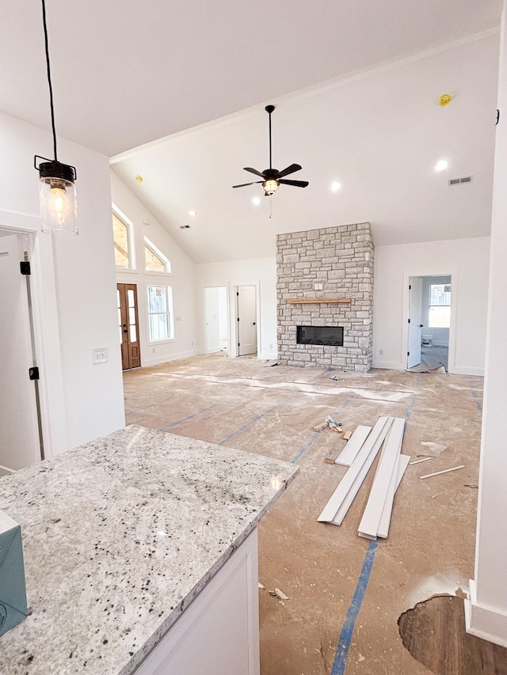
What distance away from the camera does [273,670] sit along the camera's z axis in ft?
4.61

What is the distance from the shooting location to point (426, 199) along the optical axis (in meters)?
6.01

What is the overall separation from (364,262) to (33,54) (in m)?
6.29

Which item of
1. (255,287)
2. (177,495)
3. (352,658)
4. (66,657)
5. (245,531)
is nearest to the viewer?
(66,657)

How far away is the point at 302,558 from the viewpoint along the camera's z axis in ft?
6.64

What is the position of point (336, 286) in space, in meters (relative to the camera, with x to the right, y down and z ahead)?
(1.82, -1.12, 7.36)

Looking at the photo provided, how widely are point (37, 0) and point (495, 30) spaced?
14.2 feet

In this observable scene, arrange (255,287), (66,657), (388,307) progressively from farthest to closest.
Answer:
1. (255,287)
2. (388,307)
3. (66,657)

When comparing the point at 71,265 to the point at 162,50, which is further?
the point at 71,265

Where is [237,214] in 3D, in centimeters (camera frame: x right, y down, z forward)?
(-37, -276, 751)

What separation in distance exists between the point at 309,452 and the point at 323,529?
1.13m

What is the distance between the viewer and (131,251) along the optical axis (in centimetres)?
795

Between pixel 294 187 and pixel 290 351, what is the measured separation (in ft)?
12.0

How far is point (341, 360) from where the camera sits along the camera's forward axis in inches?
293

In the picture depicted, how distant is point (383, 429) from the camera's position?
385cm

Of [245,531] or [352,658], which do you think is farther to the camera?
[352,658]

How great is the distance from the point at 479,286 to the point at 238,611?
732 centimetres

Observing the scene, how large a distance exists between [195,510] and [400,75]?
5330mm

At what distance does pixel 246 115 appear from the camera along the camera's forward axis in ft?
16.5

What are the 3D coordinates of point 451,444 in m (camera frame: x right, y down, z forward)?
(2.09, 1.13, 3.53)

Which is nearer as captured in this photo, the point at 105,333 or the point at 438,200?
the point at 105,333

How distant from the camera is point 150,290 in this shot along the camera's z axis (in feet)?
28.0

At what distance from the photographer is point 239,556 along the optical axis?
969mm
